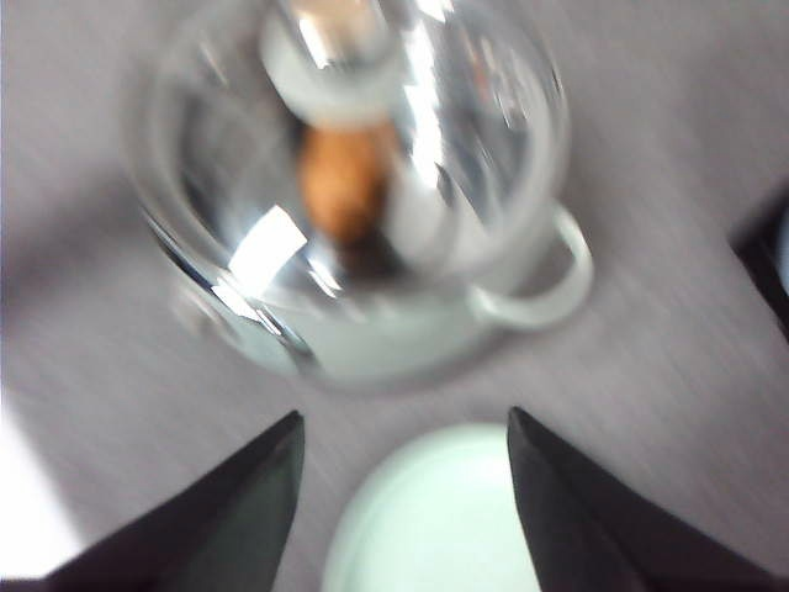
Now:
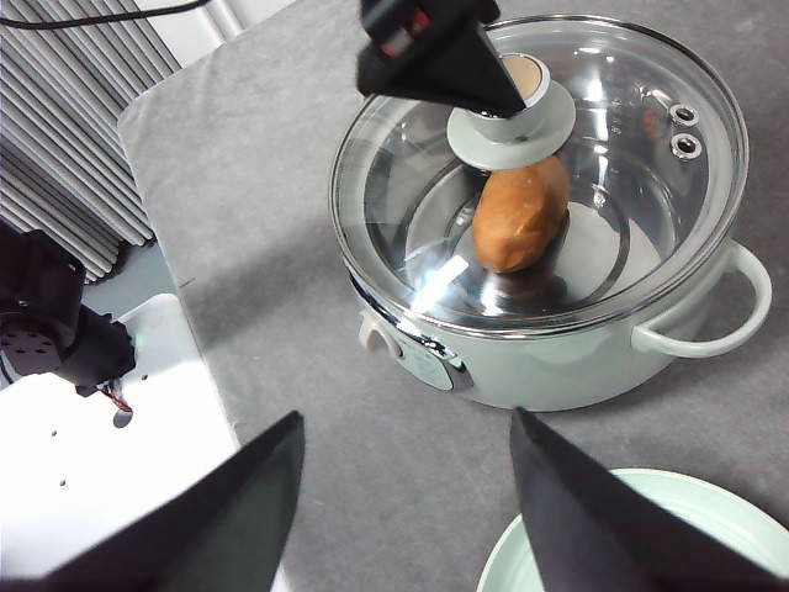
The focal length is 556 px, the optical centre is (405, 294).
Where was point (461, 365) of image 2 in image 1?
[308, 350]
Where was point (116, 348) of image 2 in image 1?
out of view
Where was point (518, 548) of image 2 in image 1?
[364, 523]
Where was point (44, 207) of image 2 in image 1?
out of view
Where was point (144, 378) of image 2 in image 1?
out of view
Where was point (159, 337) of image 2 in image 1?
out of view
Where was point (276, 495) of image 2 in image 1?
on the gripper
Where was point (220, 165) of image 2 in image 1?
out of view
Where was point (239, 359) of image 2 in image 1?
[19, 347]
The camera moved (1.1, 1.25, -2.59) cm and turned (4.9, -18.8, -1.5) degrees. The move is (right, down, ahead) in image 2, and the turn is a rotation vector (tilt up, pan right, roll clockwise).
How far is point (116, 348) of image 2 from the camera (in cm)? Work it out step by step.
Match in image 1: out of view, so can't triangulate
Depth ≈ 50.0 cm
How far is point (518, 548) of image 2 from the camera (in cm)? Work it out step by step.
Match in image 1: (364, 523)
Lens distortion: small
With the camera's turn undone = (364, 523) rotated by (-4.9, 18.8, 1.5) degrees = (545, 590)
Shift in y = 590 − 548 = 42 px
Pixels from centre = 590 − 294 = 296 px
Depth = (focal length × move down − pixels from centre × move ahead) / shift = (556 × 1.25 − 296 × (-2.59)) / 42 = (695 − (-766.64)) / 42 = 1461.64 / 42 = 34.8 cm
